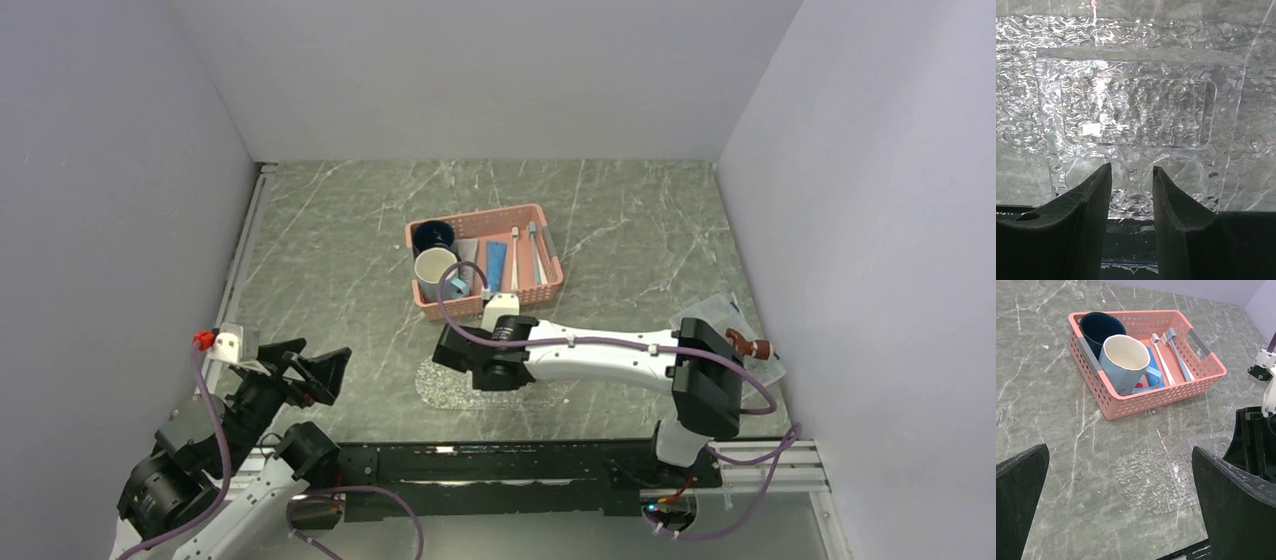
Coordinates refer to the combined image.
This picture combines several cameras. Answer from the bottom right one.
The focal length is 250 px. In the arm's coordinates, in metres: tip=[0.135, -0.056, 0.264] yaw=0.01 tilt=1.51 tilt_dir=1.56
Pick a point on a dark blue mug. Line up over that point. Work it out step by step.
Dark blue mug: pixel (1099, 326)
Where the gripper would land: (1057, 534)
Offset right in the picture ≈ 0.009 m
Offset up in the picture ≈ 0.377 m
Picture right, in the arm's axes = (cos(yaw), sin(yaw)) = (cos(0.01), sin(0.01)) = (1.000, 0.010)
Picture up, in the arm's axes = (-sin(yaw), cos(yaw)) = (-0.010, 1.000)
Move = offset right * picture right + offset up * picture up = 0.009 * (1.000, 0.010) + 0.377 * (-0.010, 1.000) = (0.005, 0.377) m
Goal = tip + move = (0.135, -0.056) + (0.005, 0.377) = (0.140, 0.321) m
Length of the move = sqrt(0.005^2 + 0.377^2) = 0.377 m
Lined up before moving (within 0.02 m)? 0.377 >= 0.02, so no
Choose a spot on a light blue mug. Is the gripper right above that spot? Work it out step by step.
Light blue mug: pixel (1126, 358)
Where the gripper would land: (1057, 534)
Offset right in the picture ≈ 0.061 m
Offset up in the picture ≈ 0.282 m
Picture right, in the arm's axes = (cos(yaw), sin(yaw)) = (cos(0.01), sin(0.01)) = (1.000, 0.010)
Picture up, in the arm's axes = (-sin(yaw), cos(yaw)) = (-0.010, 1.000)
Move = offset right * picture right + offset up * picture up = 0.061 * (1.000, 0.010) + 0.282 * (-0.010, 1.000) = (0.058, 0.283) m
Goal = tip + move = (0.135, -0.056) + (0.058, 0.283) = (0.193, 0.227) m
Length of the move = sqrt(0.058^2 + 0.283^2) = 0.289 m
Lined up (within 0.02 m)? 0.289 >= 0.02, so no
